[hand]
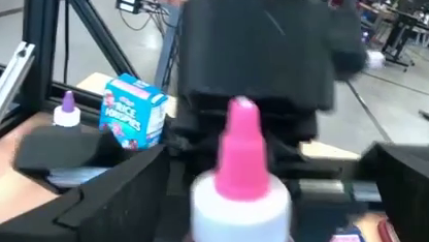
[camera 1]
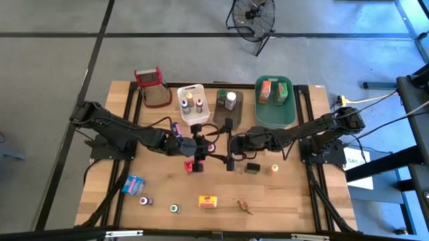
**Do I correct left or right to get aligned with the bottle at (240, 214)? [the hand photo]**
Left.

